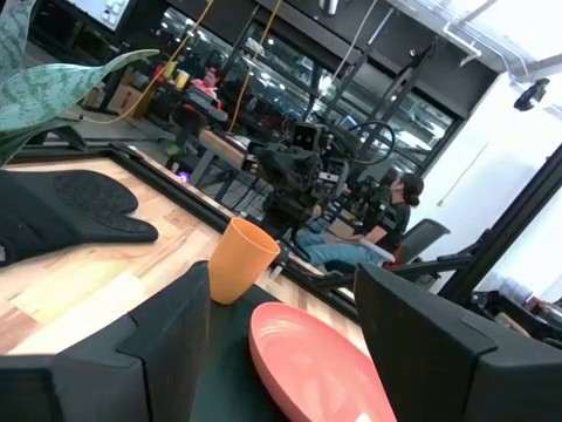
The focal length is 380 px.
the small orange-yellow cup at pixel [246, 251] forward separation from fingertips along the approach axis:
34.8 centimeters
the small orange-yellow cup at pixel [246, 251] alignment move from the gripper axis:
Left: 1.1 centimeters and down: 15.6 centimeters
